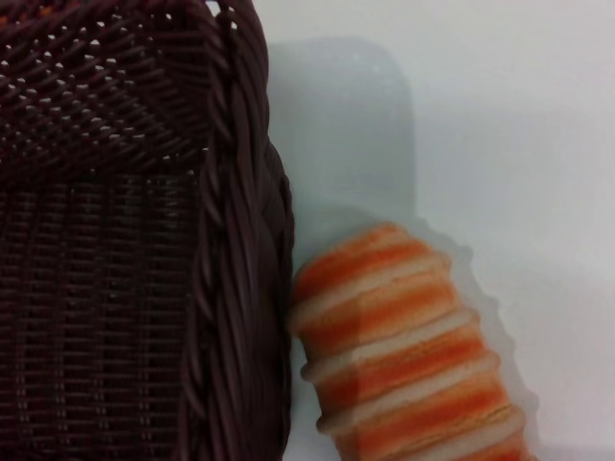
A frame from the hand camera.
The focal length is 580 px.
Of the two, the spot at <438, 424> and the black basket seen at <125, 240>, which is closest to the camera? the spot at <438, 424>
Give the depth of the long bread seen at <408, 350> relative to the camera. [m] ~0.190 meters
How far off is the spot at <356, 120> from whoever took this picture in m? ~0.256 meters
